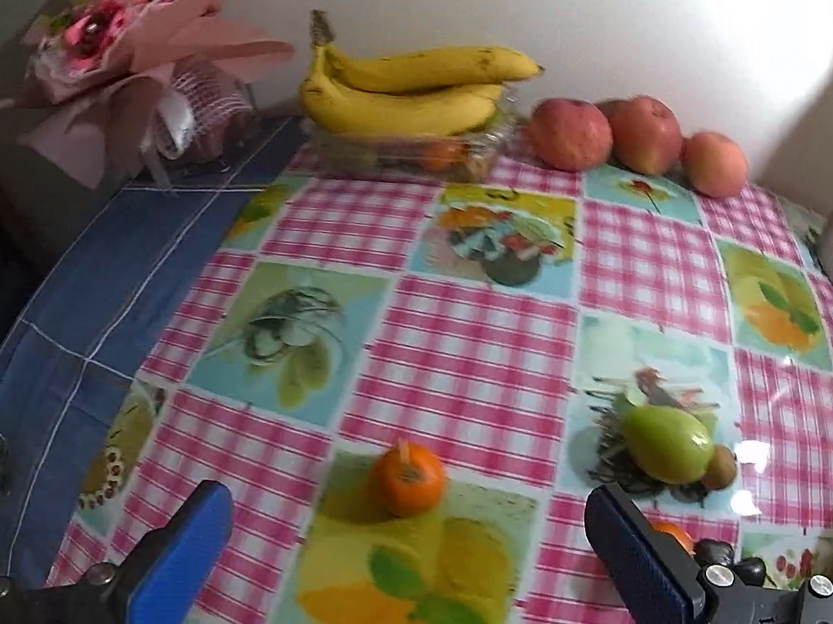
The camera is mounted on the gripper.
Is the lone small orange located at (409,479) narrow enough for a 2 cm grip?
Nope
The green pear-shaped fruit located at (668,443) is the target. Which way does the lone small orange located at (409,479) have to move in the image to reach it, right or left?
right
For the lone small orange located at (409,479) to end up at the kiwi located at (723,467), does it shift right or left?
right
